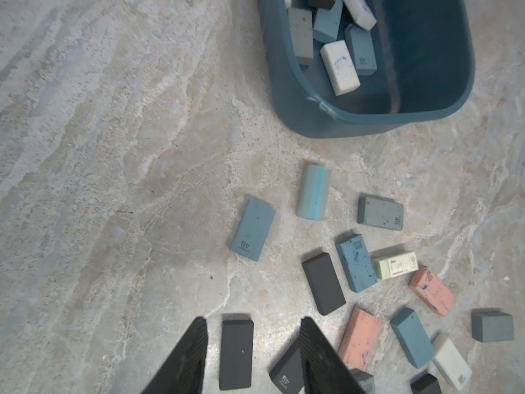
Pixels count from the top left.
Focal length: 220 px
Q1. Tell me if the tool tip is pointed at the black eraser at pixel (236,351) with no more than 0.036 m of miss.
A1. no

Q2. I'm trying to aim at the pale blue eraser at pixel (313,190) — tell me the sideways and up/down shift. (in metres) Roughly is fine.
A2. You'd go 0.05 m to the right and 0.01 m up.

Q3. Give me the range from the camera to the cream eraser at pixel (394,266). (in metres) Roughly is fine.
A3. It's roughly 0.21 m from the lens.

Q4. Quick one: lateral offset from the jaws to the cream eraser at pixel (394,266) in metres? Roughly is fine.
A4. Probably 0.13 m to the right.

